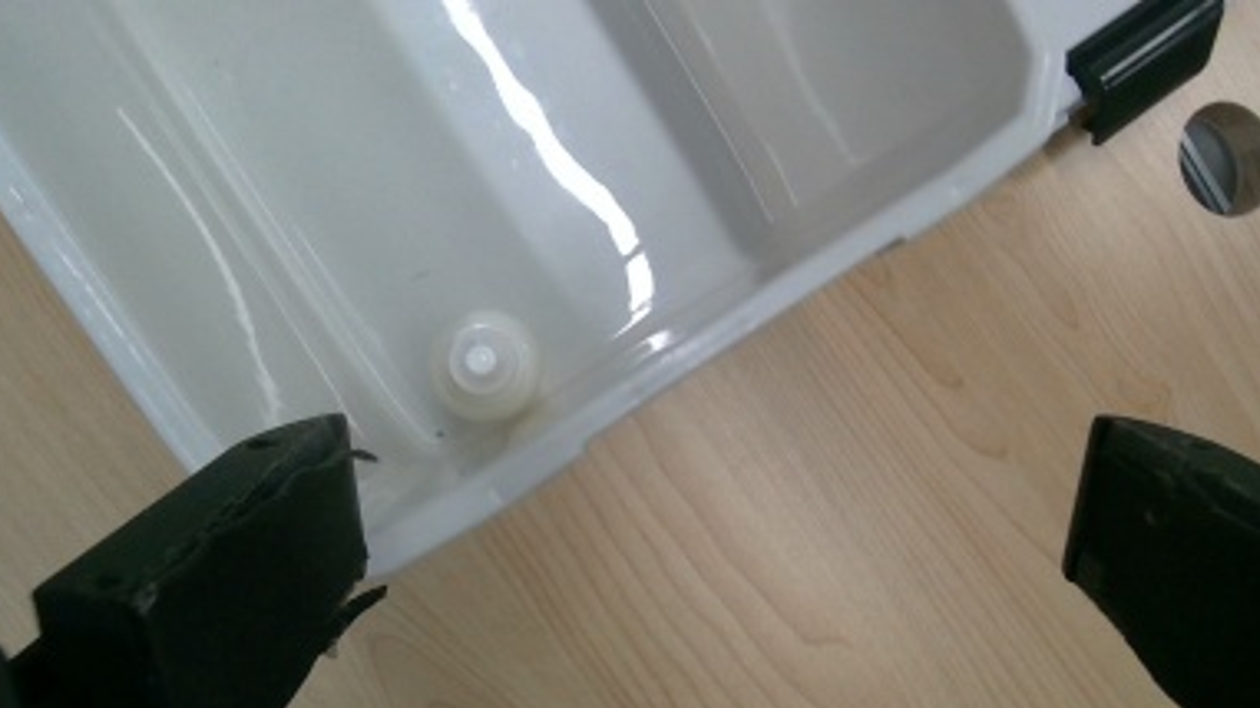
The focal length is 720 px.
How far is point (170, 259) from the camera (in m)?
0.219
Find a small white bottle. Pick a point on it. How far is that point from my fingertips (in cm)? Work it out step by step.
Where the fingertips would meet: at (710, 438), depth ~ 11.2 cm
Small white bottle: at (487, 365), depth ~ 24.1 cm
Forward = object depth - fingertip depth = 24.1 - 11.2 = 12.9 cm
Right of the fingertips ~ -6.4 cm
Down from the fingertips ~ -1.7 cm
Distance = sqrt(forward**2 + right**2 + down**2) = sqrt(12.9**2 + (-6.4)**2 + (-1.7)**2) = 14.5 cm
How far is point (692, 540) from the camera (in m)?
0.255
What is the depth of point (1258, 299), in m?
0.305
